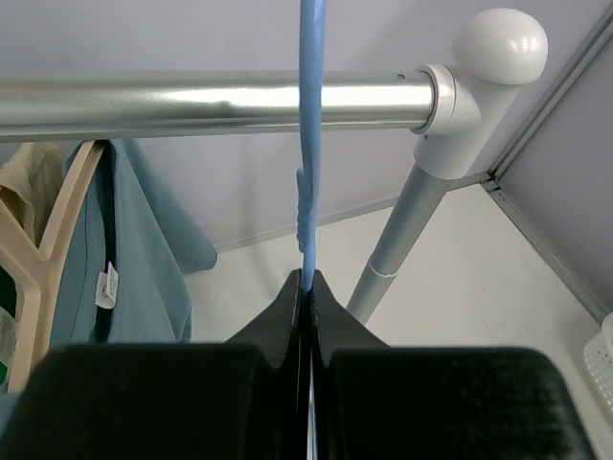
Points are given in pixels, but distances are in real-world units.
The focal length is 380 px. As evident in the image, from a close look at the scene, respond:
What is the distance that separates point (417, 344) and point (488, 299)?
18.1cm

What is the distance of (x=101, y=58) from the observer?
0.351 metres

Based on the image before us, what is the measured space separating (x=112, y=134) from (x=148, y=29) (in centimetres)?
29.9

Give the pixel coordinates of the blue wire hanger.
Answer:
[311, 144]

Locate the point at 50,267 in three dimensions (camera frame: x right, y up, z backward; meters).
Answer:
(-0.127, -0.017, -0.181)

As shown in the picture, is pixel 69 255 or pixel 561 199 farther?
pixel 561 199

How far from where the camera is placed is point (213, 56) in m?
0.396

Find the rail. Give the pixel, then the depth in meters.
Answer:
(192,101), 0.111 meters

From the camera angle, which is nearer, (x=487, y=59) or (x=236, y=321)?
(x=487, y=59)

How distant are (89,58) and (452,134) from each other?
354 mm

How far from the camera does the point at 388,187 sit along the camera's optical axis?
2.551 feet

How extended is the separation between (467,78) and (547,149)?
2.753ft

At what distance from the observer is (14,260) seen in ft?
0.505

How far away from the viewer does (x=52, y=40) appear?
32.4 cm

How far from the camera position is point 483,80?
0.124 m

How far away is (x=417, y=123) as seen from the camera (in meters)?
0.135

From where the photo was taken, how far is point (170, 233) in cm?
49.1

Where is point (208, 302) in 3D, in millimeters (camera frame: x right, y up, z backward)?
(-169, -115, -622)

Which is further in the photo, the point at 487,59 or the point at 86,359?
the point at 487,59
